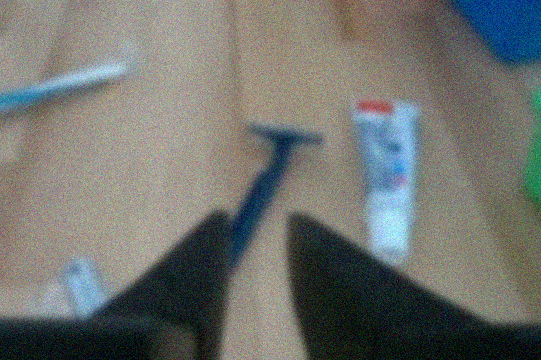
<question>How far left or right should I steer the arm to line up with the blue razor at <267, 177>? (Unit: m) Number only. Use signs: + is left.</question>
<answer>-0.012</answer>
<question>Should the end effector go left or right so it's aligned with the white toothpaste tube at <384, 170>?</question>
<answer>right</answer>
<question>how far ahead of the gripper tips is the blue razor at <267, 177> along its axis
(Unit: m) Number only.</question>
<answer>0.123</answer>
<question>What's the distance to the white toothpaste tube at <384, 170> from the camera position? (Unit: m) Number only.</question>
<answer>0.216</answer>
